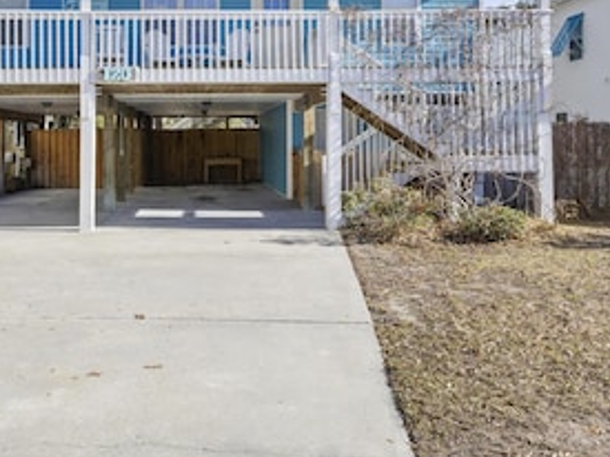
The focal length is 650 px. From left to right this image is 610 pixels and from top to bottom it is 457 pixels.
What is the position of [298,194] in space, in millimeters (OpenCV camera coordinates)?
(-204, -803, 14554)

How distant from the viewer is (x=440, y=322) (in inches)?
226

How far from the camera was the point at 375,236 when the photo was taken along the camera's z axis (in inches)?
378

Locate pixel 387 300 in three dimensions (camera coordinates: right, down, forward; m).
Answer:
(0.73, 0.65, 6.48)

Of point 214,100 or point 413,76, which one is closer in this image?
point 413,76

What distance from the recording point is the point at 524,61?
10.7 meters

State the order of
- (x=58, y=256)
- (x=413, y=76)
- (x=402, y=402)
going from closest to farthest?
1. (x=402, y=402)
2. (x=58, y=256)
3. (x=413, y=76)

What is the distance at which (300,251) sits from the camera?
8714 millimetres

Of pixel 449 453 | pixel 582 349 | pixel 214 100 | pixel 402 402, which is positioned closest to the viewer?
pixel 449 453

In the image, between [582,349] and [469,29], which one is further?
[469,29]

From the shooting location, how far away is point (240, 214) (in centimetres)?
1256

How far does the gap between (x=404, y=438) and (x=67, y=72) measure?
27.5ft

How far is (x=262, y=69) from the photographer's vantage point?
1029 centimetres

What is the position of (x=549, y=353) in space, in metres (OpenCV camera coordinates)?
(1.65, 0.83, 5.00)

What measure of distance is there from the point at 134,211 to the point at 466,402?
9.78 m

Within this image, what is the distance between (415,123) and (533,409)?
6.69m

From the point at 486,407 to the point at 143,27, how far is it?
28.8 feet

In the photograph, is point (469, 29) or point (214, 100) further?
point (214, 100)

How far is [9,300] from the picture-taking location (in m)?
6.11

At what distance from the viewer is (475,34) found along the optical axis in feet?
34.0

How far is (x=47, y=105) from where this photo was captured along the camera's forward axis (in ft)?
45.3

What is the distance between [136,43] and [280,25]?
2.67 metres

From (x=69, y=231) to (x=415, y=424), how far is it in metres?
7.60
